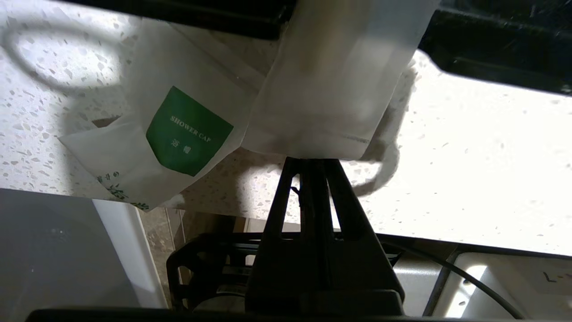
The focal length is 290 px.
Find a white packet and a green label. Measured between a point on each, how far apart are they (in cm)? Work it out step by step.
White packet: pixel (148, 154), depth ≈ 12.0 cm
Green label: pixel (187, 132), depth ≈ 11.8 cm
Offset across the image ≈ 1.9 cm
Depth offset = 12.0 − 11.8 = 0.2 cm
Distance = √(offset across the image² + depth offset²) = √(1.9² + 0.2²) = 1.9 cm
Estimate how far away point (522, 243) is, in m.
0.201
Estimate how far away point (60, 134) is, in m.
0.162
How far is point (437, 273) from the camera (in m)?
0.294
